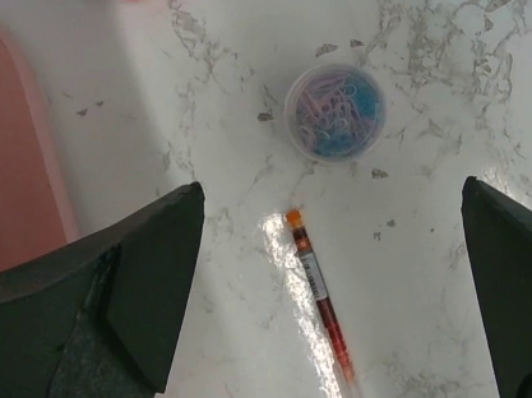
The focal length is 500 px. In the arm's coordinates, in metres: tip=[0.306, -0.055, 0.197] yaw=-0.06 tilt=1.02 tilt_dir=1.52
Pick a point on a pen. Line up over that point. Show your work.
Pen: at (347, 382)
Going straight down, the gripper lands at: (341, 200)
Offset right in the image ≈ 0.002 m
Offset up in the image ≈ -0.117 m
Image right, in the arm's axes = (cos(yaw), sin(yaw)) = (cos(-0.06), sin(-0.06)) = (0.998, -0.060)
Image up, in the arm's axes = (-sin(yaw), cos(yaw)) = (0.060, 0.998)
Move = offset right × image right + offset up × image up = 0.002 × (0.998, -0.060) + (-0.117) × (0.060, 0.998) = (-0.005, -0.117) m
New position = tip + move = (0.306, -0.055) + (-0.005, -0.117) = (0.301, -0.172) m
Length of the move = √((-0.005)² + (-0.117)²) = 0.117 m
Lined up to begin with (within 0.02 m)? 0.117 ≥ 0.02, so no
